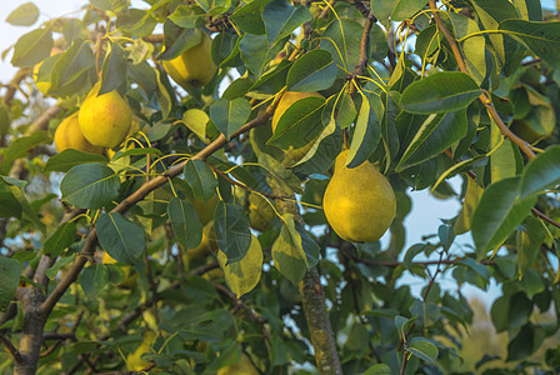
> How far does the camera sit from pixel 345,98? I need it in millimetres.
Somewhere near 842 millimeters.
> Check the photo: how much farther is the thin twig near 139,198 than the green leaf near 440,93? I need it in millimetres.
Close to 276 millimeters.
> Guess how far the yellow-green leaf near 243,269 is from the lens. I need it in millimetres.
It's 976 millimeters away.
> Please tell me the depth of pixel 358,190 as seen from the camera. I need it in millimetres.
I'd say 887 millimeters.
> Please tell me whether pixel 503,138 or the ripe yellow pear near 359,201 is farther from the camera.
I'd go with the ripe yellow pear near 359,201.
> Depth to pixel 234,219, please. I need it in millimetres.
943 millimeters, roughly.
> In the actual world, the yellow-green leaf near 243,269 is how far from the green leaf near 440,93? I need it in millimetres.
That's roughly 361 millimeters.
